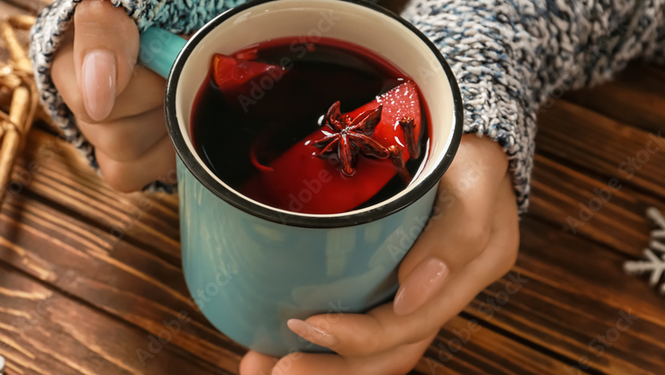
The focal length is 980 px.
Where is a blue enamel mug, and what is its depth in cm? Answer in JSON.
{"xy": [278, 242], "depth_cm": 27.4}
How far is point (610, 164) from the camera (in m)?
0.41
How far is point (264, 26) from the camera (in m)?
0.30
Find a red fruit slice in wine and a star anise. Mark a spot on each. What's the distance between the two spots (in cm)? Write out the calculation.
Red fruit slice in wine: pixel (326, 175), depth ≈ 28.6 cm
Star anise: pixel (351, 137), depth ≈ 28.7 cm
Difference across the image ≈ 1.3 cm
Depth difference = 28.7 − 28.6 = 0.1 cm
Straight-line distance = √(difference across the image² + depth difference²) = √(1.3² + 0.1²) = 1.3 cm
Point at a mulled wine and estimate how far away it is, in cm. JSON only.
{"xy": [311, 125], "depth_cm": 30.5}
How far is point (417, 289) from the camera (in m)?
0.31
